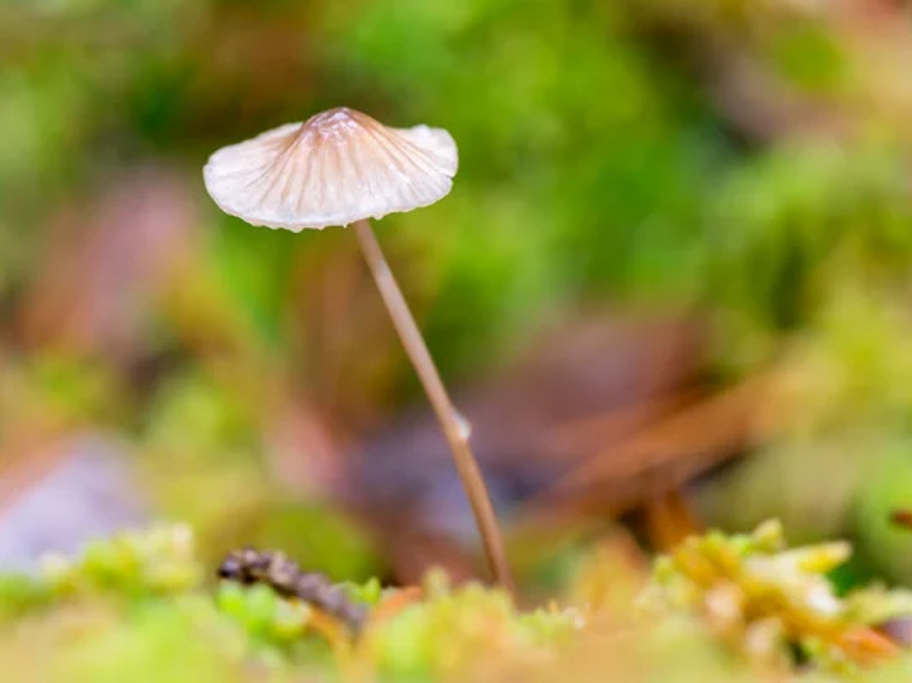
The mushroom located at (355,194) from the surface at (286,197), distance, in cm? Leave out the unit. 0.7
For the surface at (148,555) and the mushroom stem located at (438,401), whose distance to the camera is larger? mushroom stem located at (438,401)
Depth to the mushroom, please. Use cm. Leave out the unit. 15.6
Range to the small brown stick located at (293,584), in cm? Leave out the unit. 13.8
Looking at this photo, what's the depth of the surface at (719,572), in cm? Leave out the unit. 14.8
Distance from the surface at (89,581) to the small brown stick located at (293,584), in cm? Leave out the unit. 1.9
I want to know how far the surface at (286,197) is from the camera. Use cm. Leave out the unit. 15.7
